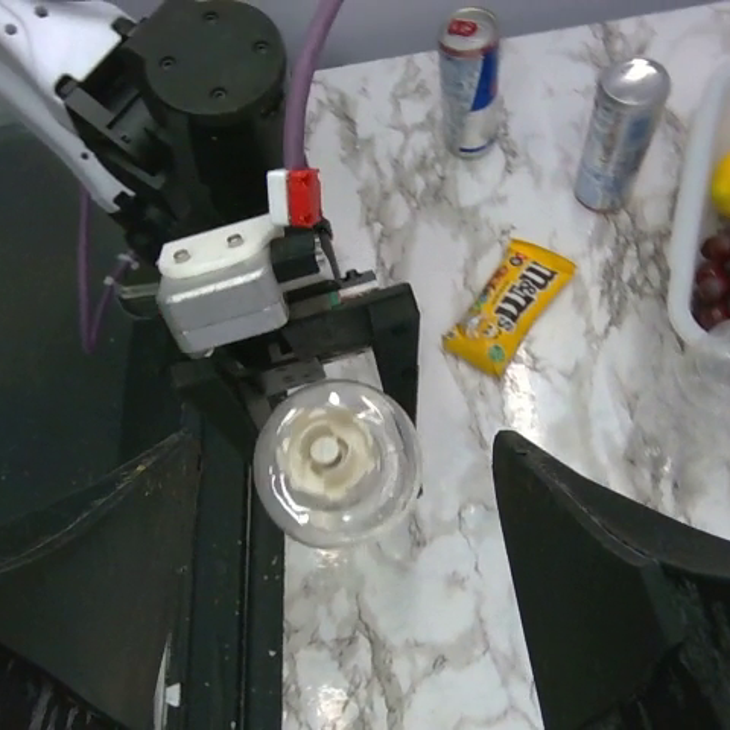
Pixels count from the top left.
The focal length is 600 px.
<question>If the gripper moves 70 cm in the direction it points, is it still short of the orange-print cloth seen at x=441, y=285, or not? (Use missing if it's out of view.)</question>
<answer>missing</answer>
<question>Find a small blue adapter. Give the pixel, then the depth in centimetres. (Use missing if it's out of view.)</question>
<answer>missing</answer>
